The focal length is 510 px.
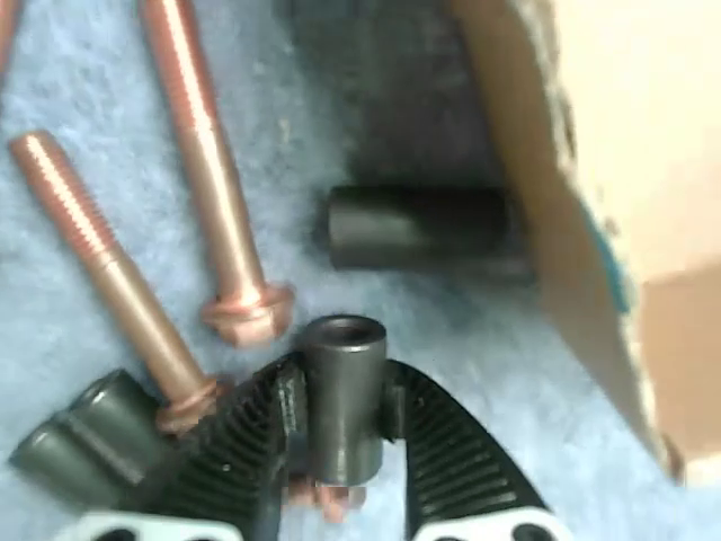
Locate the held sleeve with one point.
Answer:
(344, 372)

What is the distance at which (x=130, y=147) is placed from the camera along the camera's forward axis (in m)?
0.106

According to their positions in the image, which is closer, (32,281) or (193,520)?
(193,520)

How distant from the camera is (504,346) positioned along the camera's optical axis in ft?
0.408

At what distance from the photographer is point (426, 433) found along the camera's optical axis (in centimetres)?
9.5

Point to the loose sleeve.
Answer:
[417, 230]

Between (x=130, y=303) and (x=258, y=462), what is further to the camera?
(x=130, y=303)

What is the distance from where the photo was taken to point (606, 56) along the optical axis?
0.100 m

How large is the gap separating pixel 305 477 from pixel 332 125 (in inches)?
3.48

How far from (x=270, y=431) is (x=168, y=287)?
0.146 ft

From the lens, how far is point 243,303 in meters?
0.110

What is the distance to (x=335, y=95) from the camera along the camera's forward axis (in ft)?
0.338

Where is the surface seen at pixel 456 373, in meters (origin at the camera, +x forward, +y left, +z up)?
(0.127, -0.021, -0.026)

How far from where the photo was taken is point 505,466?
8.7 centimetres

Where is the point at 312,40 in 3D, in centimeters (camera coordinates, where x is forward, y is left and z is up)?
(9.9, 1.2, 4.5)

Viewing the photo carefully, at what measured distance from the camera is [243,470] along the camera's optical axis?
0.086m

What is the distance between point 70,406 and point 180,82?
85 mm

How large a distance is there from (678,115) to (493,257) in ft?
0.155

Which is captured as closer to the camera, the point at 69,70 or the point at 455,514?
the point at 455,514
